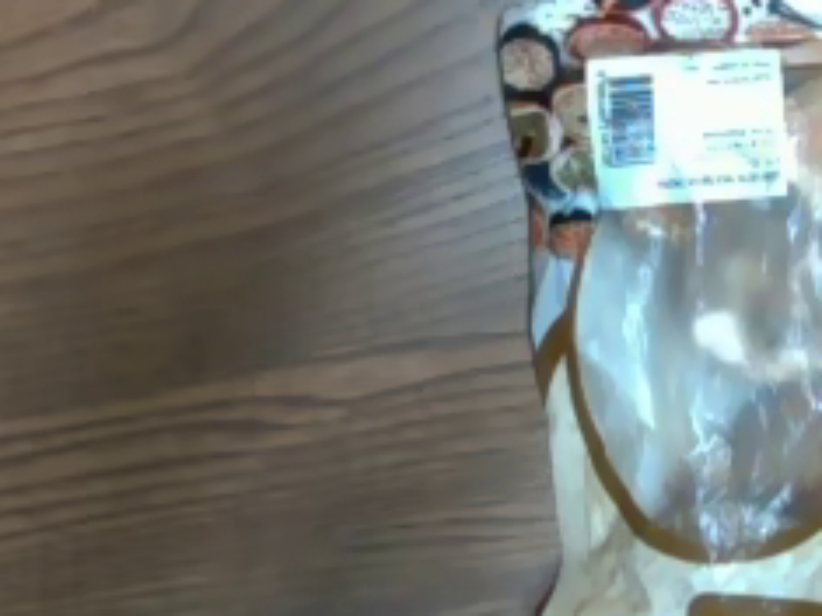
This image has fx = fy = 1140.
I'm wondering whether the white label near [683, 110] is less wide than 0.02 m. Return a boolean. False
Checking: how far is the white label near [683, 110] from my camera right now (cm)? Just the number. 28.6
